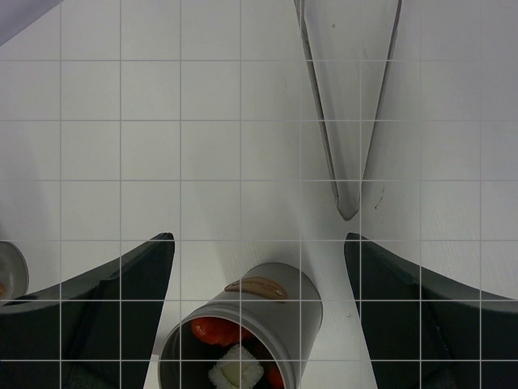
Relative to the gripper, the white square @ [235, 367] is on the left.
